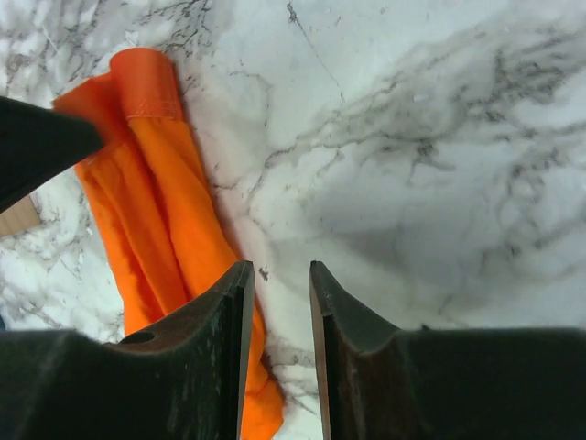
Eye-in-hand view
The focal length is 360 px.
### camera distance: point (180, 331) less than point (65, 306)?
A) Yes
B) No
A) Yes

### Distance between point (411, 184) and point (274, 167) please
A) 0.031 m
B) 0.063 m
B) 0.063 m

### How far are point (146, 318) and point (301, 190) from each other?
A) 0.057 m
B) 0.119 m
B) 0.119 m

